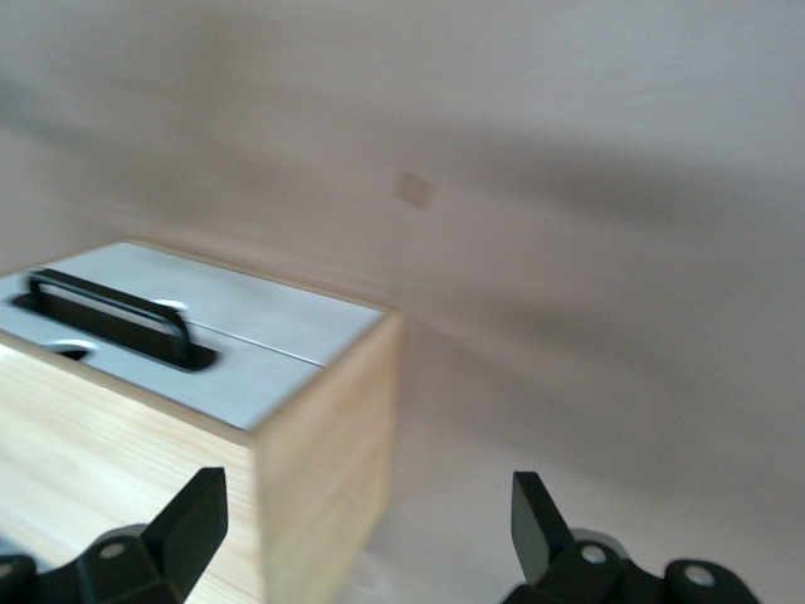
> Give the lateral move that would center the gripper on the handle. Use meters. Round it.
left: 0.15
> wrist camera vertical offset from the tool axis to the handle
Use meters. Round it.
up: 0.02
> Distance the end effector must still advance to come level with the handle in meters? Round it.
0.19
